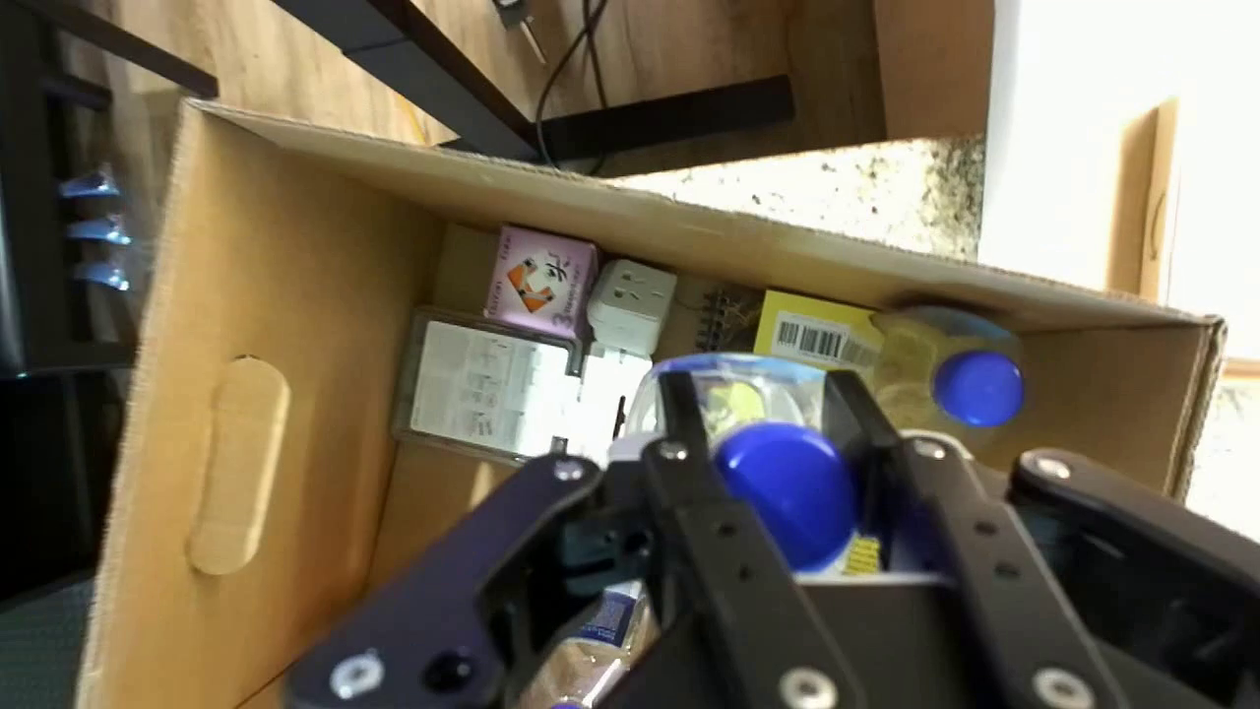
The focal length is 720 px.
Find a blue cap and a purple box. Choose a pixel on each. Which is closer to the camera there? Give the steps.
Blue cap: pixel (781, 464), depth ~ 14.0 cm
Purple box: pixel (548, 264), depth ~ 45.6 cm
Comparison: 14.0 < 45.6
Closer to the camera: blue cap
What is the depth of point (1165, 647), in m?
0.10
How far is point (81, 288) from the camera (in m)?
1.43
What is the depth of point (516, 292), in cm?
45.9
